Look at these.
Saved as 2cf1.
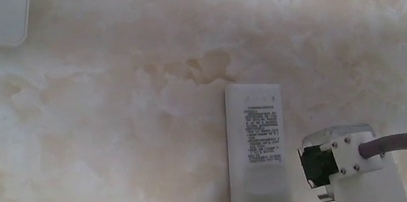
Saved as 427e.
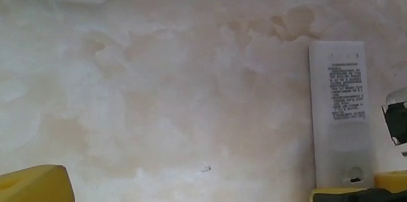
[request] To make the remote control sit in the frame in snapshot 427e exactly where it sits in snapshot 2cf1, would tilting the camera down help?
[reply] no
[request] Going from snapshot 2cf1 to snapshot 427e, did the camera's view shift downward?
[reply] yes
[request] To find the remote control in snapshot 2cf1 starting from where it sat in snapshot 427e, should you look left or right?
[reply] left
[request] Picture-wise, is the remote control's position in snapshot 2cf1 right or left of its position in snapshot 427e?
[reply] left
